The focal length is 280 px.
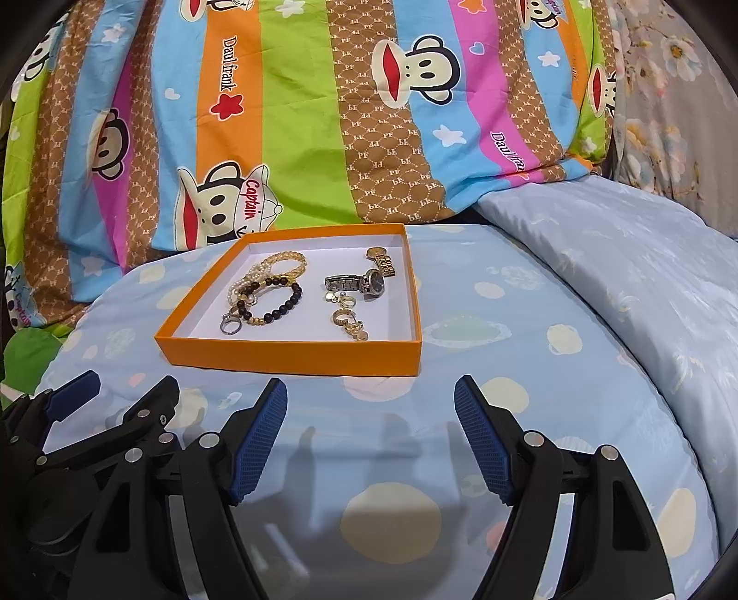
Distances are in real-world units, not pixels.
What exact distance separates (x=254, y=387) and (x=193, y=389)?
0.053 meters

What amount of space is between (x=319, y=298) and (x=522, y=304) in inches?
7.42

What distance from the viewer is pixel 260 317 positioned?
24.7 cm

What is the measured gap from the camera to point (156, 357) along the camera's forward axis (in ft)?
0.676

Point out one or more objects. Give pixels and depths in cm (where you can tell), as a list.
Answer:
- box (295, 355): 17.6 cm
- pale blue pillow (623, 258)

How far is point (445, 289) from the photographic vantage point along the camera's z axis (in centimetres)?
26.3

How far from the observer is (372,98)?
0.438 meters

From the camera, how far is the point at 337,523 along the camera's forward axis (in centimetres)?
11.0

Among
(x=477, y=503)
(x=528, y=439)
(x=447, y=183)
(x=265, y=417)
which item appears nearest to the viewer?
(x=528, y=439)

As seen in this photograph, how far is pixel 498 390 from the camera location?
0.168 meters

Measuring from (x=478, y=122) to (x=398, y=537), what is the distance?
2.134 feet

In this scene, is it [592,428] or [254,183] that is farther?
[254,183]

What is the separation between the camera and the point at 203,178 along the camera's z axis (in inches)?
15.82

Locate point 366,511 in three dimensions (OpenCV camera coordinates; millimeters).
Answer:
(-2, 98, 115)

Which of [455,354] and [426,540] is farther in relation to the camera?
[455,354]

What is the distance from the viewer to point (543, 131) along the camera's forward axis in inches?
19.10

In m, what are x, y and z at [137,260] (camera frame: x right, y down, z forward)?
(-0.484, -0.104, 0.439)

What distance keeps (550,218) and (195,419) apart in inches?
17.50
